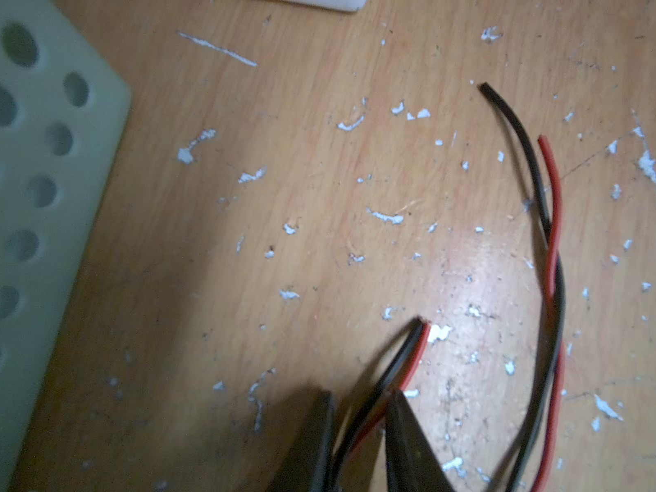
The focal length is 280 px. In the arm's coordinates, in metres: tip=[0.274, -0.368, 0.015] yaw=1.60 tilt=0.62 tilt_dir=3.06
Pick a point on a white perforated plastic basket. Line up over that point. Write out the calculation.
White perforated plastic basket: at (41, 101)
Where the gripper would land: (355, 402)
Offset right in the picture ≈ -0.084 m
Offset up in the picture ≈ 0.082 m
Picture right, in the arm's axes = (cos(yaw), sin(yaw)) = (cos(1.60), sin(1.60)) = (-0.029, 1.000)
Picture up, in the arm's axes = (-sin(yaw), cos(yaw)) = (-1.000, -0.029)
Move = offset right × picture right + offset up × picture up = -0.084 × (-0.029, 1.000) + 0.082 × (-1.000, -0.029) = (-0.080, -0.086) m
New position = tip + move = (0.274, -0.368) + (-0.080, -0.086) = (0.194, -0.454) m
Length of the move = √((-0.080)² + (-0.086)²) = 0.117 m
Lined up before the move (within 0.02 m)? 0.117 ≥ 0.02, so no
